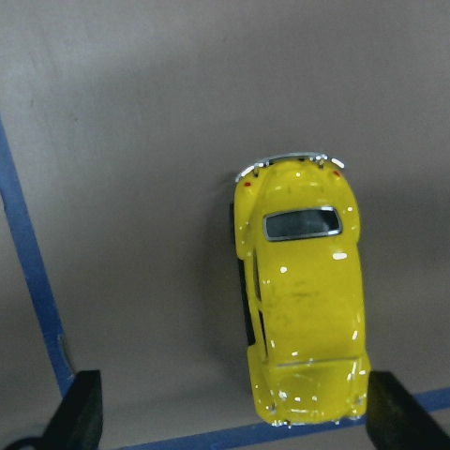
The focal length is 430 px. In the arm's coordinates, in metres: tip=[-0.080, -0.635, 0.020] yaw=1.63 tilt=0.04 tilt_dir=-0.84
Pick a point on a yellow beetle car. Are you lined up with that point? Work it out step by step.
Yellow beetle car: pixel (302, 300)
Spot straight below the gripper: (227, 347)
Error right in the image ≈ 0.025 m
Error up in the image ≈ 0.032 m
Image right, in the arm's axes = (cos(yaw), sin(yaw)) = (cos(1.63), sin(1.63)) = (-0.059, 0.998)
Image up, in the arm's axes = (-sin(yaw), cos(yaw)) = (-0.998, -0.059)
Move = error right × image right + error up × image up = 0.025 × (-0.059, 0.998) + 0.032 × (-0.998, -0.059) = (-0.033, 0.023) m
Target = tip + move = (-0.080, -0.635) + (-0.033, 0.023) = (-0.113, -0.612) m
Distance to move = √((-0.033)² + 0.023²) = 0.040 m
Lined up (within 0.02 m)? 0.040 ≥ 0.02, so no
